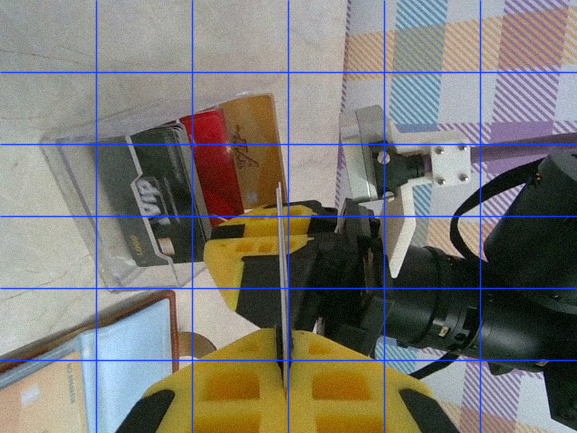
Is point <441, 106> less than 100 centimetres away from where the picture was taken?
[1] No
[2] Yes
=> [2] Yes
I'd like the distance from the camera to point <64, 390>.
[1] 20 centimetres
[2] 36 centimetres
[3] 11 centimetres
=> [1] 20 centimetres
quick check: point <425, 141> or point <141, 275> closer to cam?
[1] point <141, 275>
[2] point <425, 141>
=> [2] point <425, 141>
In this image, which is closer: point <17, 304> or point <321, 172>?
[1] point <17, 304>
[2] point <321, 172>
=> [1] point <17, 304>
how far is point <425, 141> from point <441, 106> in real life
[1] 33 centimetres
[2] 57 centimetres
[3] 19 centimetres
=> [2] 57 centimetres
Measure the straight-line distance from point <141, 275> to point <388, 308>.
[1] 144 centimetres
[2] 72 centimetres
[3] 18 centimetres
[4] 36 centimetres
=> [3] 18 centimetres
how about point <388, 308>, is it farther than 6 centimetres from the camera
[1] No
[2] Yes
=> [2] Yes
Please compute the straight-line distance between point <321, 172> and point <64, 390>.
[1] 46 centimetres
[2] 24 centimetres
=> [1] 46 centimetres
